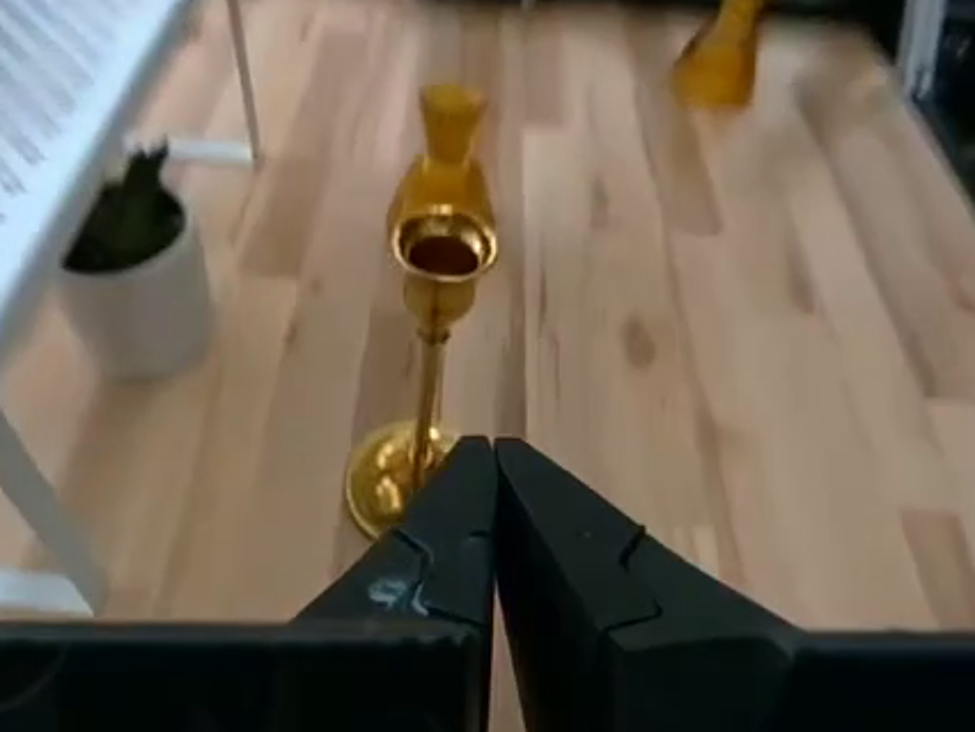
[request] To slide the slim gold candlestick seen at (441,235) until it touches the potted plant seen at (136,285), which way, right or left, must the slim gold candlestick seen at (441,235) be pushed as seen in the image?
[a] left [b] right
[reply] [a]
[request] To bring the slim gold candlestick seen at (441,235) into the middle of the view after focusing on the potted plant seen at (136,285), should I tell the operator to pan left or right?
[a] left [b] right
[reply] [b]
